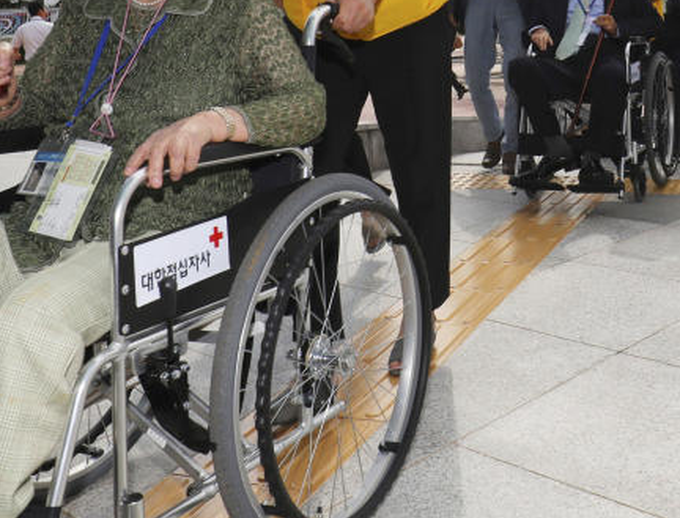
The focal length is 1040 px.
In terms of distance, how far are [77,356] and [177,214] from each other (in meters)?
0.41

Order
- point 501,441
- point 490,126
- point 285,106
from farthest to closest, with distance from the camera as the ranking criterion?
point 490,126 > point 501,441 > point 285,106

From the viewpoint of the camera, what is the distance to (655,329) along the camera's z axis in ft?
10.9

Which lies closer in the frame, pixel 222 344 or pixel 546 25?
pixel 222 344

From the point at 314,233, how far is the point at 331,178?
16 centimetres

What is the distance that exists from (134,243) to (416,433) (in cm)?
107

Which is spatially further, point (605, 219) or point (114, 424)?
point (605, 219)

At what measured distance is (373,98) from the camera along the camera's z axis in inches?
112

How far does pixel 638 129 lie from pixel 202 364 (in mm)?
3003

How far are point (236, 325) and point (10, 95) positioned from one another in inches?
28.6

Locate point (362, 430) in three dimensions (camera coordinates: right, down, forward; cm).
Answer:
(5, 41, 255)

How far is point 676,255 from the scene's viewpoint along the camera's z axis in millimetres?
4232

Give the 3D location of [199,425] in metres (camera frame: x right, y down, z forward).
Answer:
(-0.26, 0.30, 1.89)

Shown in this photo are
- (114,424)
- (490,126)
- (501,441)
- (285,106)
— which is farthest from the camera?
(490,126)

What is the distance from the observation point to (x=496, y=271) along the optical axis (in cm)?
403

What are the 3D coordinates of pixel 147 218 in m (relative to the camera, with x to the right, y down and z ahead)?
(-0.34, -0.07, 1.83)

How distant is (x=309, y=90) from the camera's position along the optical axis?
1.92m

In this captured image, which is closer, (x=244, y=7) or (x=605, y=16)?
(x=244, y=7)

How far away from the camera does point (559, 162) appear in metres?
5.05

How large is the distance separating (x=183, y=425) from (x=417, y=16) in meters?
1.31

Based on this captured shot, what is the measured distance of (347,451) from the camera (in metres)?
2.46

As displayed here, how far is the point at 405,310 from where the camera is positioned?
2193 millimetres

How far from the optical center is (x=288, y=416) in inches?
100
